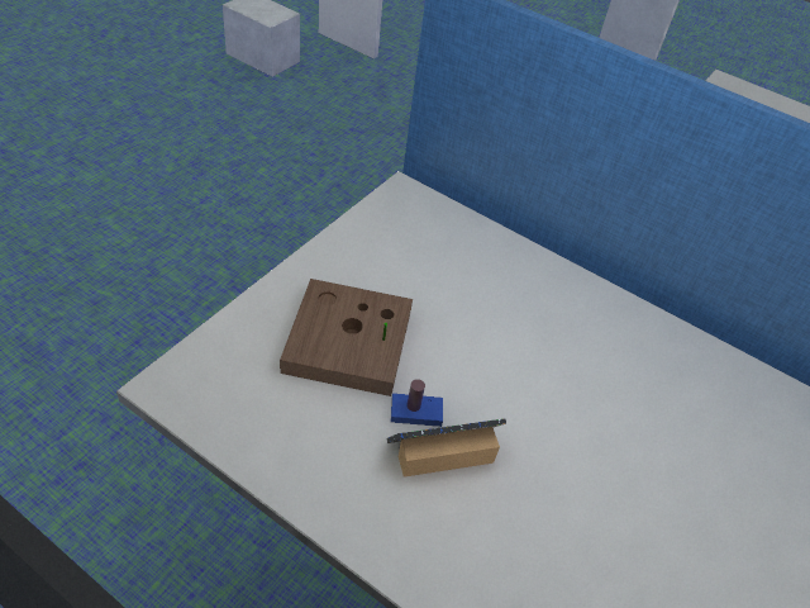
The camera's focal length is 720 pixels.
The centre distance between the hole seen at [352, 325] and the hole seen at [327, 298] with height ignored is 7.1 centimetres.
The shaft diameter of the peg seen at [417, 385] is 2.2 centimetres.
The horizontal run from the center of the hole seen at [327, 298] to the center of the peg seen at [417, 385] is 23.9 centimetres.
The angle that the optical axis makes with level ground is 47°.
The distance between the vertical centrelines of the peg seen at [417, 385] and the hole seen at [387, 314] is 17.1 centimetres.
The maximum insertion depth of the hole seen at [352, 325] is 2.8 centimetres.
